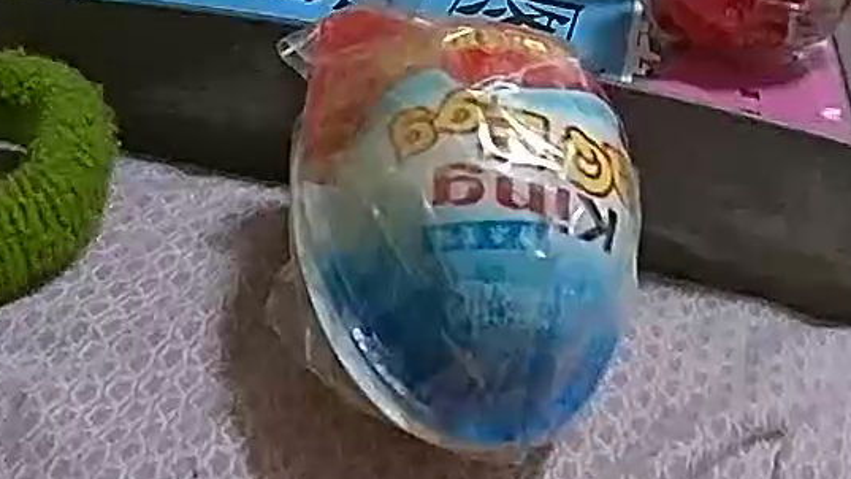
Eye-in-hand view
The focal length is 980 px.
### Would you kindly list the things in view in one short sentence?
There is a wrapped plastic egg, a fuzzy green curved object, a dark grey box-like object, blue and pink items, a red item in clear plastic, and a white textured cloth.

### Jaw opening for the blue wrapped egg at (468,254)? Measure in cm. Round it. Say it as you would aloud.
five centimetres

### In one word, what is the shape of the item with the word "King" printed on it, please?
Egg-shaped

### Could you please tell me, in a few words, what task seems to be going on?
Possibly picking up a wrapped item

